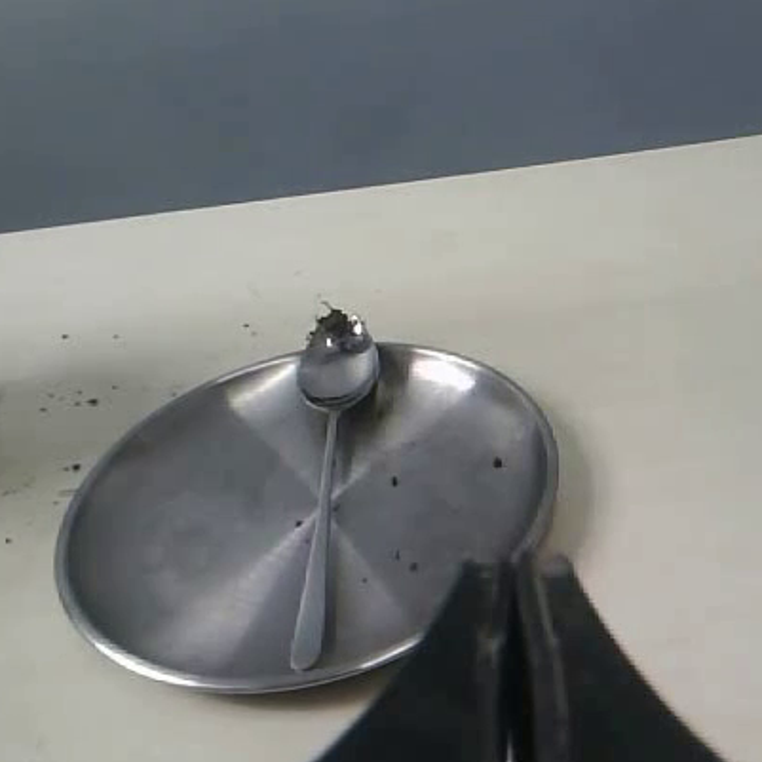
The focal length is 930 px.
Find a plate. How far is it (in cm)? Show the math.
Position in the image: (187, 529)
Edge pixels: (64, 600), (552, 437)
Span in pixels = √((552 - 64)² + (600 - 437)²) = 515 px
True span ≈ 20.3 cm
Distance = focal length × true span / span in pixels = 930 × 20.3 / 515 = 36.7 cm
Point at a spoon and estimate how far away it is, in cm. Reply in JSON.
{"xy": [339, 363], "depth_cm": 44.3}
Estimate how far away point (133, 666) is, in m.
0.335
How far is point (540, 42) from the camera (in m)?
0.857
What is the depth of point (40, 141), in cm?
85.1
